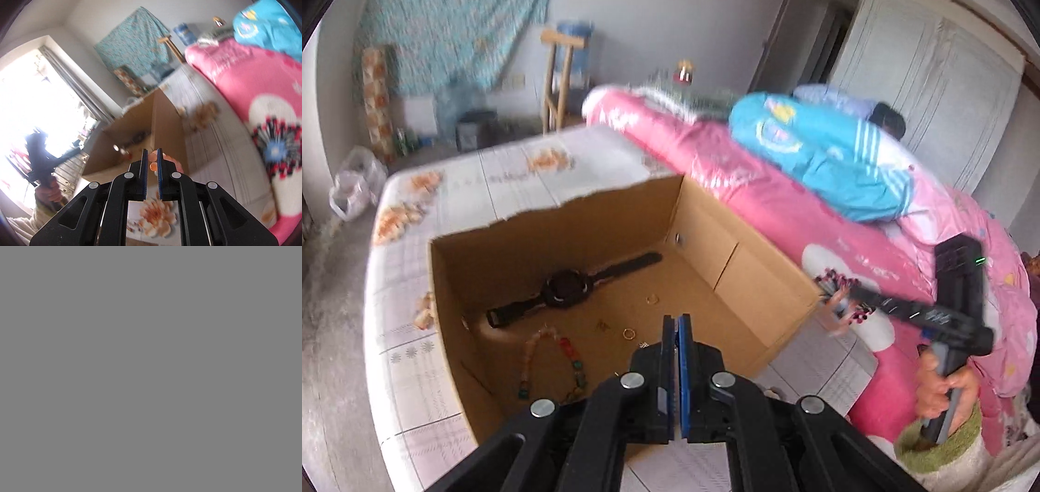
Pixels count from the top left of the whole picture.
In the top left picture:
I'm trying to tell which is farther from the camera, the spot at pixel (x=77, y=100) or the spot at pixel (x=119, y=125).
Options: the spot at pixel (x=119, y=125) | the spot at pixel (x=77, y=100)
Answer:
the spot at pixel (x=77, y=100)
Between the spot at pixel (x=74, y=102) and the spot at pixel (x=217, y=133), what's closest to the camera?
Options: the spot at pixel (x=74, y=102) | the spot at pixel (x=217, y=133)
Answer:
the spot at pixel (x=217, y=133)
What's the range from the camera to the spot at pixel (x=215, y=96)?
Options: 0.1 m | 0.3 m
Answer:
0.3 m
